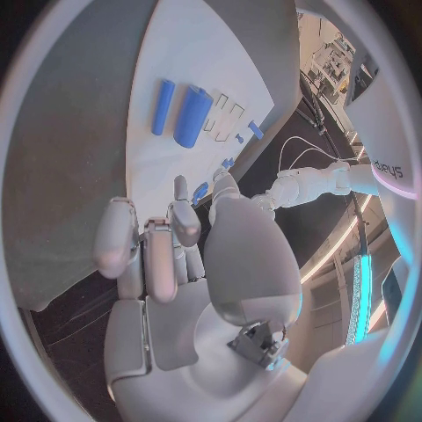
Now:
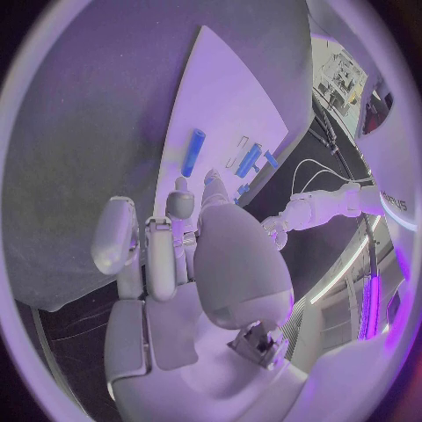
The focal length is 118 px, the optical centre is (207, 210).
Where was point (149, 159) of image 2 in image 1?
[114, 118]
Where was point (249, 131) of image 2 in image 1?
[229, 93]
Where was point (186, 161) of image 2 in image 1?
[156, 117]
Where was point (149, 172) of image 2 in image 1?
[116, 134]
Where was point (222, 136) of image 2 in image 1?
hidden
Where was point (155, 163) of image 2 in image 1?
[122, 123]
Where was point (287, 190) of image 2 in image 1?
[273, 168]
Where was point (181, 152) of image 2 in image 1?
[150, 109]
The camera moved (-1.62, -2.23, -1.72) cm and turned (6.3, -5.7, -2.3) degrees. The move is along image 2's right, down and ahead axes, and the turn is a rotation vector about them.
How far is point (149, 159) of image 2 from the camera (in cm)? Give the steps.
Same point in image 1: (114, 118)
Lens distortion: too large to triangulate
Depth ≈ 11.6 cm
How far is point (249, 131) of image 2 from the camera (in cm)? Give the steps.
Same point in image 1: (229, 93)
Lens distortion: too large to triangulate
Depth ≈ 18.4 cm
